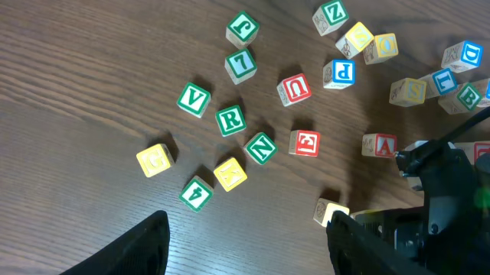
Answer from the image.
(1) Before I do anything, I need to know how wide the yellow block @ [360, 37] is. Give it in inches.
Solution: Something like 1.1 in.
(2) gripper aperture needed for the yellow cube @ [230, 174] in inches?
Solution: Around 1.2 in, I'd say.
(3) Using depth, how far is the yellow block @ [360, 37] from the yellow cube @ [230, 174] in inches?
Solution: Around 9.5 in.
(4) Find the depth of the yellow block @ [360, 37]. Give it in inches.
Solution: 12.6 in or so.
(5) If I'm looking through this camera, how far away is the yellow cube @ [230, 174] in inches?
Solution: The yellow cube @ [230, 174] sits about 11.6 in away.
